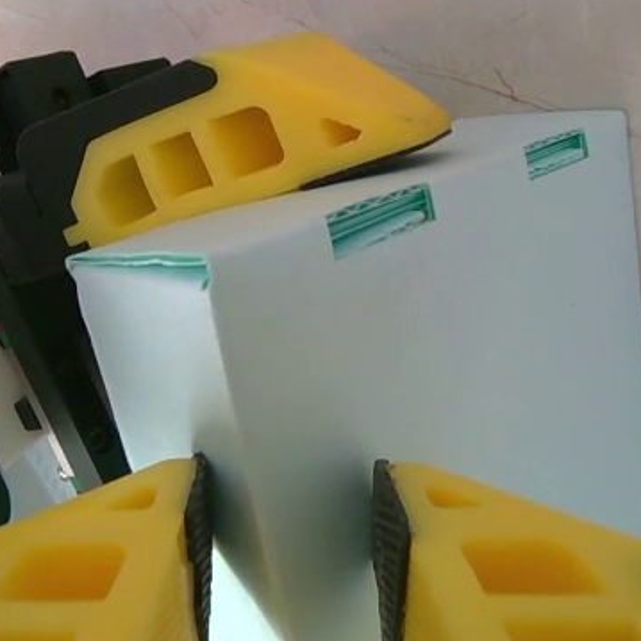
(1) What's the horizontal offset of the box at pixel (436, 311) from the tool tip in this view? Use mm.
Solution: Right 21 millimetres
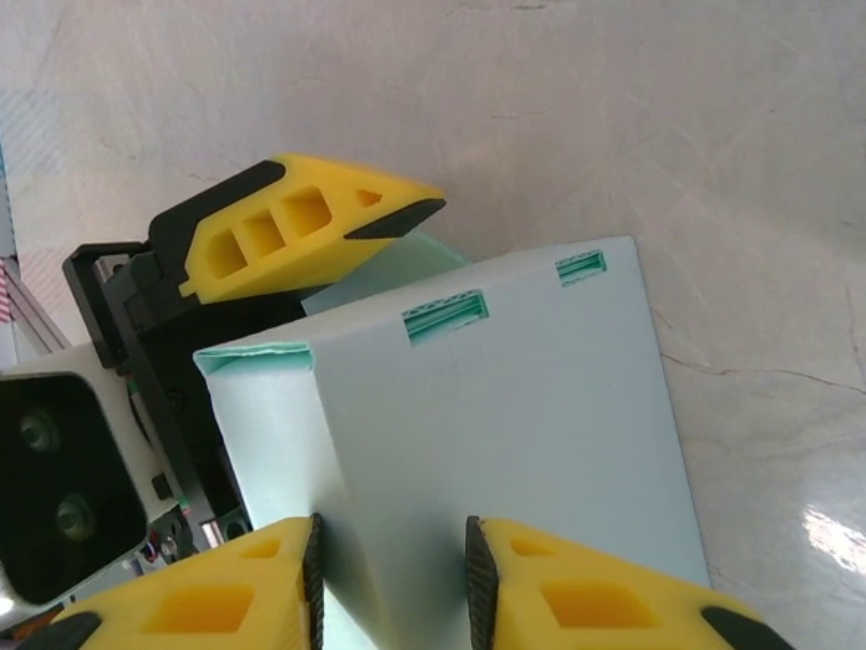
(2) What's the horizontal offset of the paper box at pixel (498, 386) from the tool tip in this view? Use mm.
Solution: Right 19 millimetres
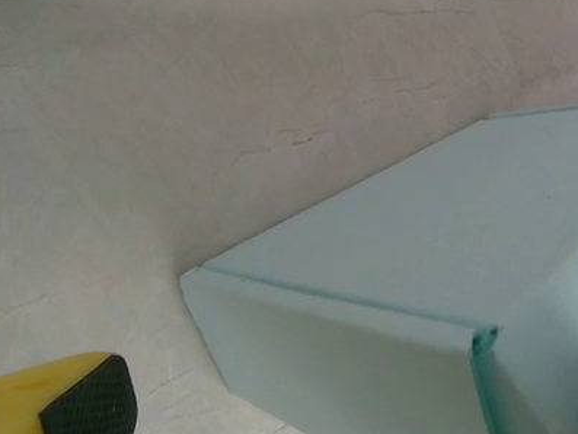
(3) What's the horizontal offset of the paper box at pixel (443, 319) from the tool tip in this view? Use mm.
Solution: Right 11 millimetres
